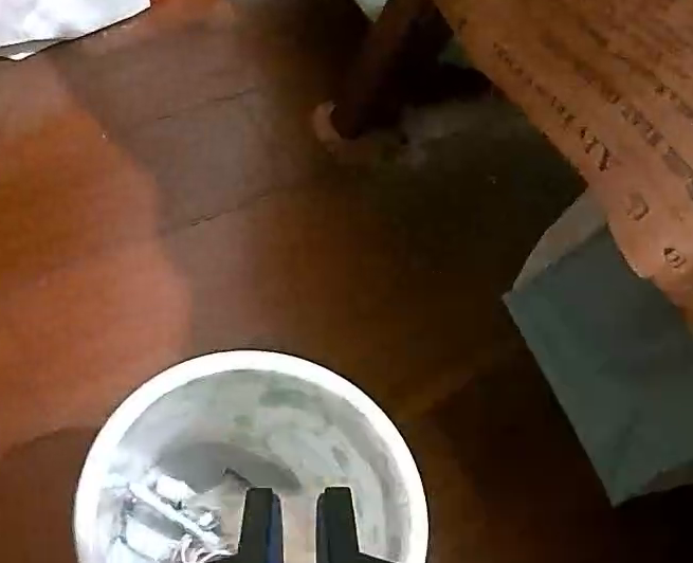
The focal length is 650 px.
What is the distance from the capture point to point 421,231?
0.642 meters

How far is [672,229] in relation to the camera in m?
0.269

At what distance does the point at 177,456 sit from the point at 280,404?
5.39 inches

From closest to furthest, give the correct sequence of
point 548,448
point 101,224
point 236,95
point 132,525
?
1. point 132,525
2. point 101,224
3. point 548,448
4. point 236,95

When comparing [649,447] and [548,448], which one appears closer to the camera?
[649,447]

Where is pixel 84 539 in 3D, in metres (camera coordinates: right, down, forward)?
(-0.125, 0.121, 0.274)

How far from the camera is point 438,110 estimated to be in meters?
0.724

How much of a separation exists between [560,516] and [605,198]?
36.2cm

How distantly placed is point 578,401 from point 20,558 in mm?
507

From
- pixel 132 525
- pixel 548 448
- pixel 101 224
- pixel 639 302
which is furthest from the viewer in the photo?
pixel 548 448

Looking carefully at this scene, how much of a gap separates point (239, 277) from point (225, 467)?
0.547 feet

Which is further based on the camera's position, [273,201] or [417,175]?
[417,175]

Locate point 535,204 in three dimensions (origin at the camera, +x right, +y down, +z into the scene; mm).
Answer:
(214, -89, 711)

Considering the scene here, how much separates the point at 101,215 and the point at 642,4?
0.453 m

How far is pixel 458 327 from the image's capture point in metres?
0.609

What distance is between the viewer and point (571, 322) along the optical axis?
569mm

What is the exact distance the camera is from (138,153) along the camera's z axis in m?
0.579

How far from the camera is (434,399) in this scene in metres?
0.570

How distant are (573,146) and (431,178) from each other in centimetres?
32.4

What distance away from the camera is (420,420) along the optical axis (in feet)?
1.828

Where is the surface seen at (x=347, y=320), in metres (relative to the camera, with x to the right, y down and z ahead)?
(0.001, 0.034, 0.575)

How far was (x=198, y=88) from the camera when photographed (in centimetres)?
63.3

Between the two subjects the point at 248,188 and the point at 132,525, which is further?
the point at 248,188
